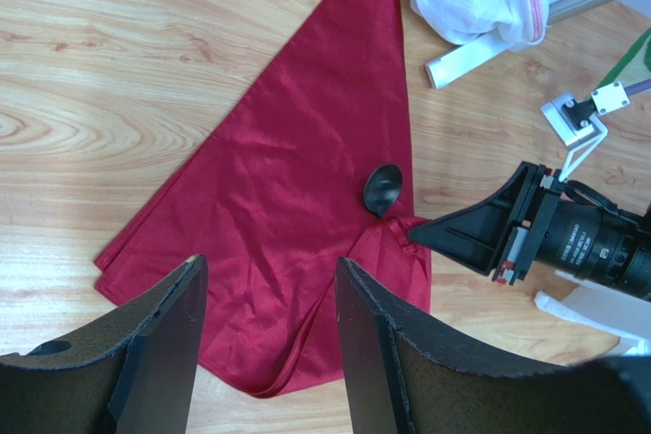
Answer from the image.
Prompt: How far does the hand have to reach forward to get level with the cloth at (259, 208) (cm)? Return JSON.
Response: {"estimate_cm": 17.7}

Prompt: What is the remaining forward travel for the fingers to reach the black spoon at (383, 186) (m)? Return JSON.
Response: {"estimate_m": 0.221}

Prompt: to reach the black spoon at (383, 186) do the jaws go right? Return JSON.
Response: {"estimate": true}

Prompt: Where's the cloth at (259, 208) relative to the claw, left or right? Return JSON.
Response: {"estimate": "left"}

